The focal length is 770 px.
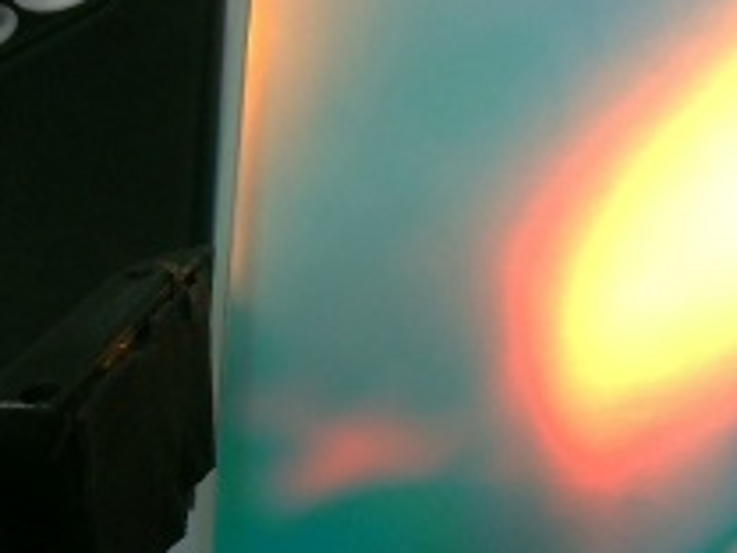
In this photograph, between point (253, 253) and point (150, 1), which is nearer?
point (253, 253)

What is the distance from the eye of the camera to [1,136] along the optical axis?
0.192 m

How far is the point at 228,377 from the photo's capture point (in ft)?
0.299

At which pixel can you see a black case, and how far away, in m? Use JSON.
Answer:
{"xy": [12, 164], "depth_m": 0.188}

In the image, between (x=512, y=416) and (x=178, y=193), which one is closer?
(x=512, y=416)

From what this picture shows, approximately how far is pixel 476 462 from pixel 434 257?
0.93 inches

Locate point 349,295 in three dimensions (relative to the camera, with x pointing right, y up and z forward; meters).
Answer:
(-0.002, -0.002, 0.090)

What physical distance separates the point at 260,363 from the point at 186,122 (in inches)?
4.37

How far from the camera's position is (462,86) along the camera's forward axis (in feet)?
0.301

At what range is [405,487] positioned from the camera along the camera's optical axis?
8.6 cm

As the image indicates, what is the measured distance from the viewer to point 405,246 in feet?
0.295

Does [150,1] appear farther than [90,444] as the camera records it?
Yes

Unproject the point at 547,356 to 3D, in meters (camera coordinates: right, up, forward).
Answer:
(0.020, -0.009, 0.086)

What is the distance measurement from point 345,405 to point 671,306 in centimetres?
3.9

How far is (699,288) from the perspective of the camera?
3.32 inches

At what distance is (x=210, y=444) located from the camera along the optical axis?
0.091m

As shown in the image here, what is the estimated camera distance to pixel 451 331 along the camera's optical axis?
0.288 ft

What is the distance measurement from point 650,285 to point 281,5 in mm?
56
